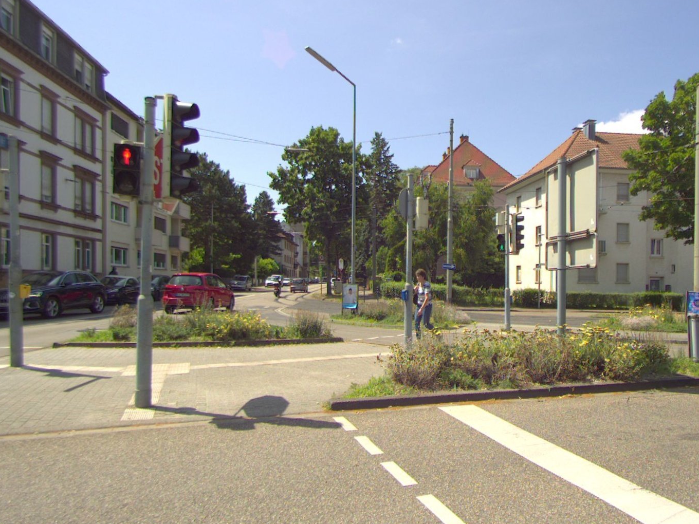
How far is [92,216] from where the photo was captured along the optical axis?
1253 inches

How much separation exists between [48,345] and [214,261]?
192 feet

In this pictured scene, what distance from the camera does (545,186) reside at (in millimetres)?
9010

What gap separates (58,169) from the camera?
2846 cm

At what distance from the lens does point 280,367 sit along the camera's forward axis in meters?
7.89

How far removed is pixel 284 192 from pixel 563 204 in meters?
36.4

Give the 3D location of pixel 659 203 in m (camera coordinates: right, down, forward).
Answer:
(15.44, -2.84, 24.09)

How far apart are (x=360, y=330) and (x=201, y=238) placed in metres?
45.0

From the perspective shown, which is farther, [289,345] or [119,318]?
[119,318]

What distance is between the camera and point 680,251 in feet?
120

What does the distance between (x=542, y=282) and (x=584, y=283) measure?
2997 millimetres

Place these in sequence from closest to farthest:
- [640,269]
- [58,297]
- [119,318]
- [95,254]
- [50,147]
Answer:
[119,318] < [58,297] < [50,147] < [95,254] < [640,269]

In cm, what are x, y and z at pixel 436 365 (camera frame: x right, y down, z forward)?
(121, 137, 687)

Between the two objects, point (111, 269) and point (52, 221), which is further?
point (111, 269)

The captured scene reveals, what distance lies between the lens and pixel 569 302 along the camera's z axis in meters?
31.8

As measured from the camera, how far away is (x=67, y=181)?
2933cm

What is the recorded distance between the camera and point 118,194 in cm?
583

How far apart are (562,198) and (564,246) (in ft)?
2.50

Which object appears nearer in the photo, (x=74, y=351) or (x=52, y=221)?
(x=74, y=351)

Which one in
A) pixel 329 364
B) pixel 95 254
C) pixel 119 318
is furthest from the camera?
pixel 95 254

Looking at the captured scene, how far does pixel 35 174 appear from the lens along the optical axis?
26473 mm

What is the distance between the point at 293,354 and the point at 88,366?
10.2ft

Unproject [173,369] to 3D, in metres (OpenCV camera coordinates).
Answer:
(-2.60, 1.55, 7.76)
